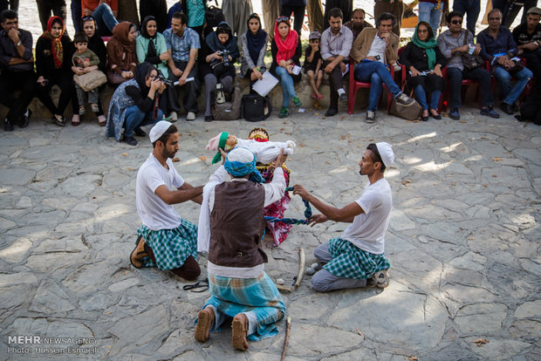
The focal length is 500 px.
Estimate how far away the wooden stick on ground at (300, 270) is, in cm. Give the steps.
Opposite edges: (303, 248), (297, 287)
Actual size ≈ 39.6 cm
Apparent size = √((303 - 297)² + (287 - 248)²) = 39 px
Distance = focal length × actual size / apparent size = 500 × 39.6 / 39 = 507.7 cm
